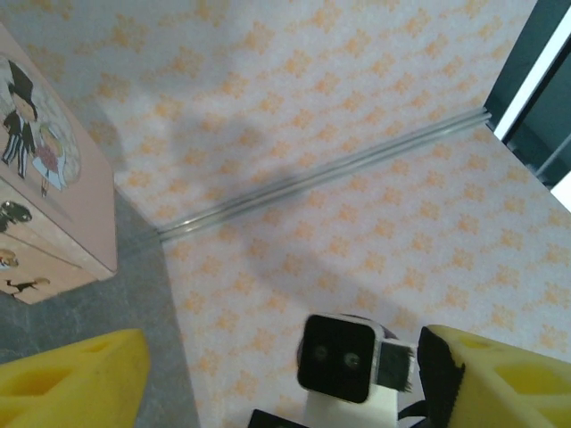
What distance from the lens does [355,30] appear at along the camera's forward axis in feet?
2.062

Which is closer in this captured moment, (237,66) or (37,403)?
(37,403)

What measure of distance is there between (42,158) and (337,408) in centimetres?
29.5

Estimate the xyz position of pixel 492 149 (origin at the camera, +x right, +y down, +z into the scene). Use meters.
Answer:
(0.560, -0.174, 0.923)

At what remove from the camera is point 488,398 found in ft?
0.202

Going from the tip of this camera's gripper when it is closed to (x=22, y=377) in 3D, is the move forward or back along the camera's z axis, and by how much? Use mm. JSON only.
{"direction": "back", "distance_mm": 25}

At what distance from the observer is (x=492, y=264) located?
78.2cm

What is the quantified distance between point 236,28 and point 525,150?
3.235m

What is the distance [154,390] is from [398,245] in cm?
59.2

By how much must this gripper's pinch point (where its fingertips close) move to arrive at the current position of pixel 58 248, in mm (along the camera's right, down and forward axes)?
(-187, -7, 196)

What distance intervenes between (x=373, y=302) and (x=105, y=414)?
0.760 meters

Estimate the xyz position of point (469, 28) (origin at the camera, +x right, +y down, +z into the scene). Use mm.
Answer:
(393, -388, 724)

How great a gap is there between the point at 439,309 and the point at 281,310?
343mm

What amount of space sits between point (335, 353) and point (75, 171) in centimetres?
30.0

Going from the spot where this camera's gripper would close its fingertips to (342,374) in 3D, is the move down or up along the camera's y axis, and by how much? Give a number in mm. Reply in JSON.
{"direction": "down", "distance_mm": 51}

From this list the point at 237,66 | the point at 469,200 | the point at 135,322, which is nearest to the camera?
the point at 135,322

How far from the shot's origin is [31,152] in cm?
27.8

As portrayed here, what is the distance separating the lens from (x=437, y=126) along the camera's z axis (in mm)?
951

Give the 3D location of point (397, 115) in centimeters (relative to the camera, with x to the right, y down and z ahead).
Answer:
(28.9, -24.7, 87.0)

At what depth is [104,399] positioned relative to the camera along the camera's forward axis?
71mm

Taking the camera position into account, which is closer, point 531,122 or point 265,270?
point 265,270

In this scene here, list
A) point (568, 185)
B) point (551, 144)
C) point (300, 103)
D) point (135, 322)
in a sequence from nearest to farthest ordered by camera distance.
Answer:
point (135, 322) < point (300, 103) < point (568, 185) < point (551, 144)

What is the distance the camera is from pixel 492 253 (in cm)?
79.2

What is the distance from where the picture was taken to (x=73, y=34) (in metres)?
0.471

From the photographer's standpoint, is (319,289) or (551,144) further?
(551,144)

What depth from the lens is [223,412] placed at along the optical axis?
2.310 feet

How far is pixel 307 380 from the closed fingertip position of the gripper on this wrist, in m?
0.116
